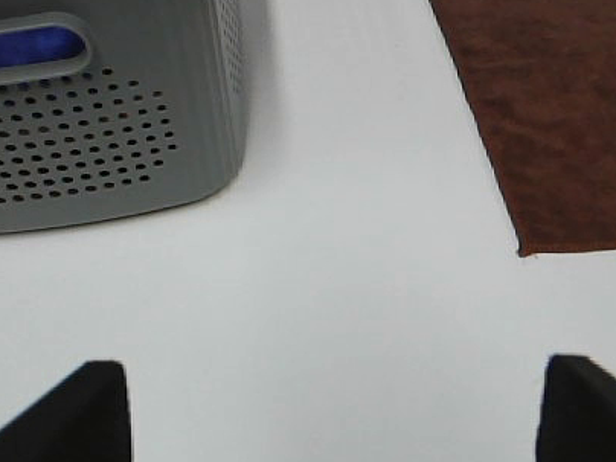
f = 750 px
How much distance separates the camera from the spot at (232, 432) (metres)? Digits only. 0.387
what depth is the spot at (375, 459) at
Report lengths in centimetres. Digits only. 37.4
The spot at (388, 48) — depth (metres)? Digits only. 0.575
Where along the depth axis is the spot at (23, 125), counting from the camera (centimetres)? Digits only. 39.5
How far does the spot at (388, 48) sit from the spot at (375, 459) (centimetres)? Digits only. 32.5
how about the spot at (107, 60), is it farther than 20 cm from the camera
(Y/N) Y.
